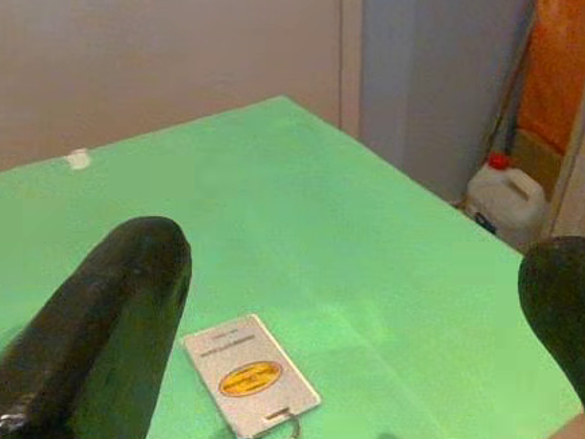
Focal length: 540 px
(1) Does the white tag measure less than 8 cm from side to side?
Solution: Yes.
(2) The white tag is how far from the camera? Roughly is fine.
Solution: 30 cm.
